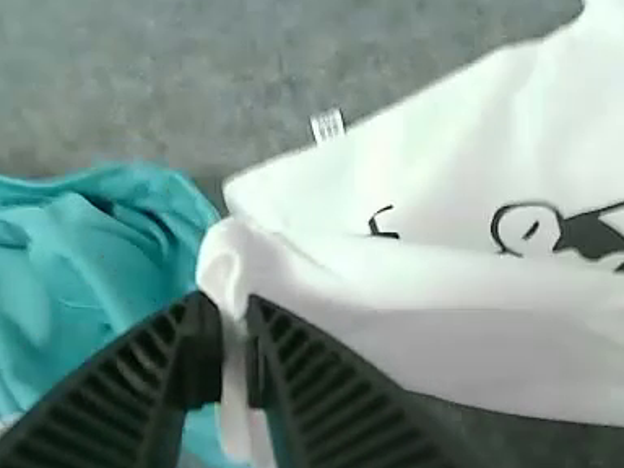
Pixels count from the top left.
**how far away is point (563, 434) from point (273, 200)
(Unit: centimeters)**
approximately 14.2 centimeters

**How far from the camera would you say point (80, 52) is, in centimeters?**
approximately 40.0 centimeters

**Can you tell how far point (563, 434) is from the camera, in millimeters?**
approximately 260 millimeters

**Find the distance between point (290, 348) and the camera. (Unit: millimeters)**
approximately 119 millimeters

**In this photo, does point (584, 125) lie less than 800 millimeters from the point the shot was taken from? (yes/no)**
yes

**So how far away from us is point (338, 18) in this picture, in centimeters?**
approximately 37.5 centimeters

